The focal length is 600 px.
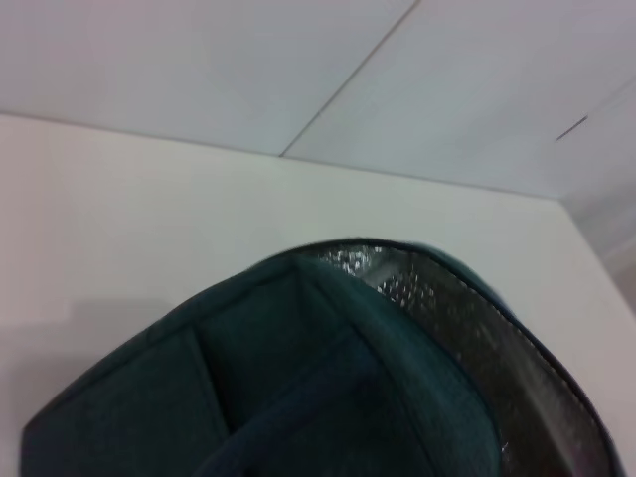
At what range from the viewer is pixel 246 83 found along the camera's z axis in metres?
0.454

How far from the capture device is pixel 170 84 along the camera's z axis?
1.400 feet

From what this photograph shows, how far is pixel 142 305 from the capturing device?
37.8 centimetres

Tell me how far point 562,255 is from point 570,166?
126 millimetres

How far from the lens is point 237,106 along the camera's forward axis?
1.552 ft

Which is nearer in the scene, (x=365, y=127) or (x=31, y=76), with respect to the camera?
(x=31, y=76)

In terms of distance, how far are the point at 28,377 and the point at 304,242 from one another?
256 mm

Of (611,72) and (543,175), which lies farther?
(543,175)

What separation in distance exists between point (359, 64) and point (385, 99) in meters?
0.065

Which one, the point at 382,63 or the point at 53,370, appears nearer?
the point at 53,370

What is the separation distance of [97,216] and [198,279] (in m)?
0.078

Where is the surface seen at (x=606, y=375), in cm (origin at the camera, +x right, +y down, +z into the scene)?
(36.0, 16.4, 74.8)

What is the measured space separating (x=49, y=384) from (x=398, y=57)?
13.80 inches

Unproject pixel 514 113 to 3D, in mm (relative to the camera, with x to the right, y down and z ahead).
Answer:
(216, -136, 651)

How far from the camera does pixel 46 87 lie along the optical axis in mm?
391

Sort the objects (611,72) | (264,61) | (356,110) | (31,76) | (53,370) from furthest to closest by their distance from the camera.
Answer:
(611,72) → (356,110) → (264,61) → (31,76) → (53,370)

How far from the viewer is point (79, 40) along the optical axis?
1.206ft

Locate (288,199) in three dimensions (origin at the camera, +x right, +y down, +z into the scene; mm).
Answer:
(-21, -37, 534)

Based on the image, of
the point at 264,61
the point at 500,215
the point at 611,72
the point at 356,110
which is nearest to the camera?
the point at 264,61

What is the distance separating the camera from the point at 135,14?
1.201 feet

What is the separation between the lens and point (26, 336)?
32.1 centimetres

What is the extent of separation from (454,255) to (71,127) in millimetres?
418

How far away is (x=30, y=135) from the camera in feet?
1.303
